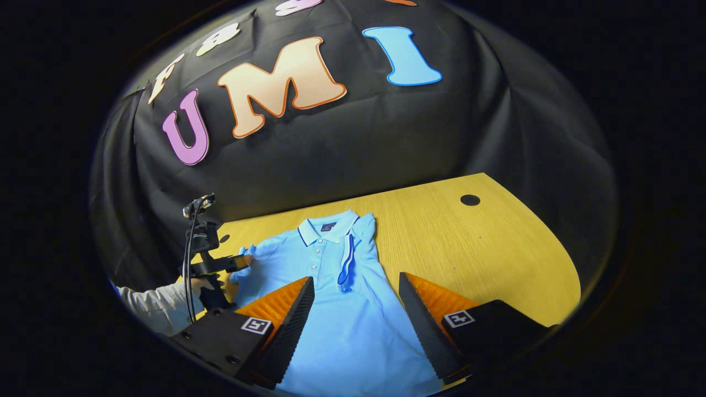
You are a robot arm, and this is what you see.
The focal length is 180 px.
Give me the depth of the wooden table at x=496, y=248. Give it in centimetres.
24.5 centimetres

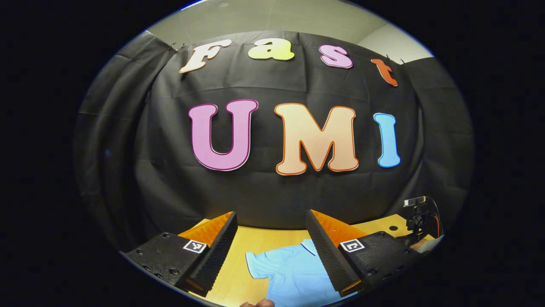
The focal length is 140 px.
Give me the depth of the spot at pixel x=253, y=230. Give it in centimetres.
51.4 centimetres

